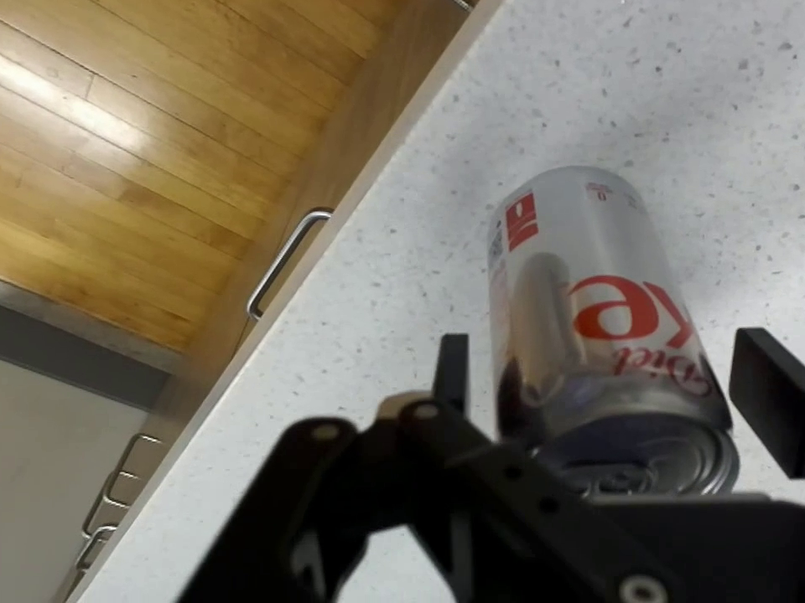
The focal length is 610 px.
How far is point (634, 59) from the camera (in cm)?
17.9
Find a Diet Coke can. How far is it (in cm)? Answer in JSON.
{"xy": [609, 396], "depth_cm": 13.6}
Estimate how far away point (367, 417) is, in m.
0.275
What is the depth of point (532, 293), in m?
0.170
